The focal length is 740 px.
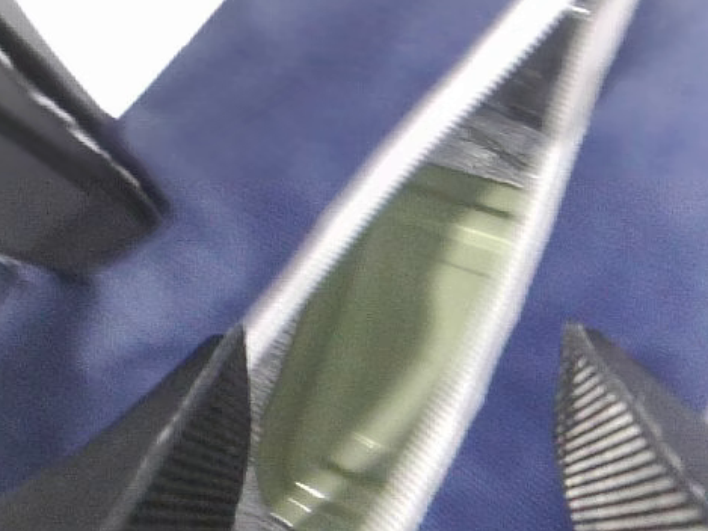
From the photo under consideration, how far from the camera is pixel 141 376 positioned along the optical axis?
0.552 ft

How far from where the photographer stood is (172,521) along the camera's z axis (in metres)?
0.090

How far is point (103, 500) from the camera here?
2.98 inches

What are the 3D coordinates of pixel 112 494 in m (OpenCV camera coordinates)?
(-0.024, 0.022, 0.077)

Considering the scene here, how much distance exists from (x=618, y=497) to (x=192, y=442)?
5.3 centimetres

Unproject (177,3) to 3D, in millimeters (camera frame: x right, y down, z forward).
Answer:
(-87, -130, 369)

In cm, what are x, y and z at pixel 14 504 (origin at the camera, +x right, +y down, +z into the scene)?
(-3.3, 2.3, 7.6)

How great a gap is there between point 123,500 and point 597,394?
0.194 ft

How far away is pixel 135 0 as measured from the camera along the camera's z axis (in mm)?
375

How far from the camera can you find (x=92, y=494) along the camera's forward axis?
77 millimetres

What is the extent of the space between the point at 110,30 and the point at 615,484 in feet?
1.151

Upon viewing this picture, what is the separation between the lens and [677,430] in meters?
0.086

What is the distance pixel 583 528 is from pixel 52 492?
2.79 inches

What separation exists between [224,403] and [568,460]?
52 millimetres

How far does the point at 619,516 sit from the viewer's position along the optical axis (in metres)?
0.092

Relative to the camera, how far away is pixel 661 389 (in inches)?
3.77

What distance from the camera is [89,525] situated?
7.1cm

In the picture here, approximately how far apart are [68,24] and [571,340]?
1.131 feet
